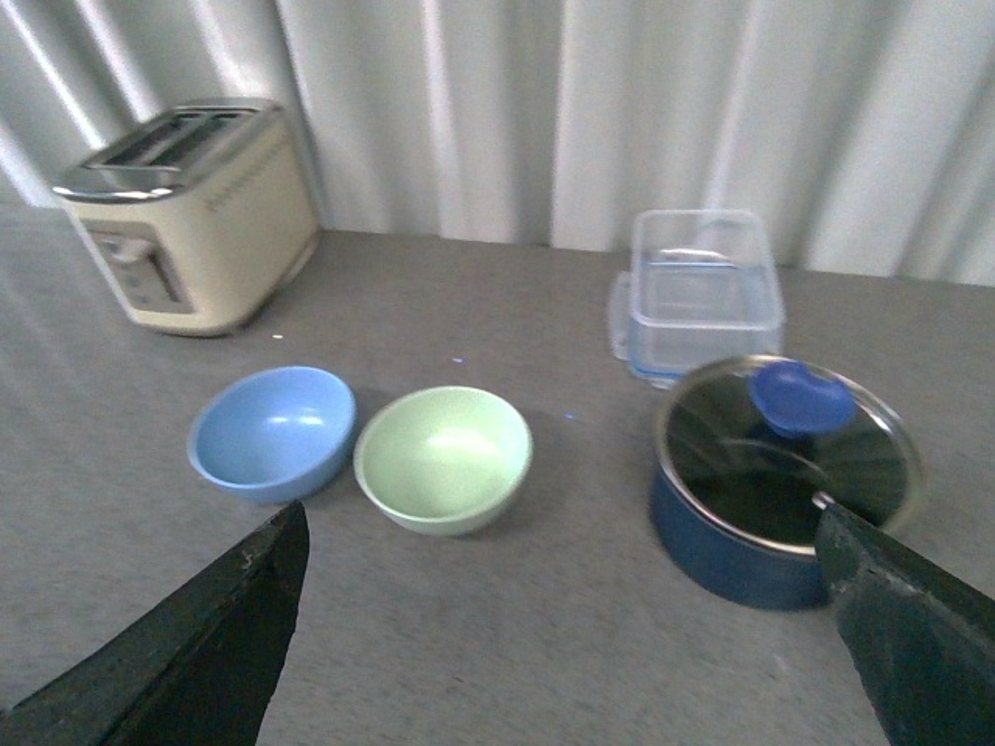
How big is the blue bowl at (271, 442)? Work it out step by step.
Physical size ≈ 13.0 cm
Opposite edges: (190, 435), (352, 435)
Size in the image = 352 − 190 = 162 px
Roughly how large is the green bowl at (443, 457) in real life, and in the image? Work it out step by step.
Physical size ≈ 13.1 cm
Opposite edges: (355, 461), (529, 461)
Size in the image = 529 − 355 = 174 px
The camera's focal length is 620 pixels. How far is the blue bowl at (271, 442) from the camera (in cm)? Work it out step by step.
Distance from the camera = focal length × physical size ÷ size in the image = 620 × 13.0 ÷ 162 = 49.8 cm
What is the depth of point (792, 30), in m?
0.529
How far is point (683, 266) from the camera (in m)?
0.678
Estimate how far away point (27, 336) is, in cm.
71.4
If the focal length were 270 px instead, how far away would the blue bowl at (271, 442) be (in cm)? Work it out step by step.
Distance from the camera = focal length × physical size ÷ size in the image = 270 × 13.0 ÷ 162 = 21.7 cm
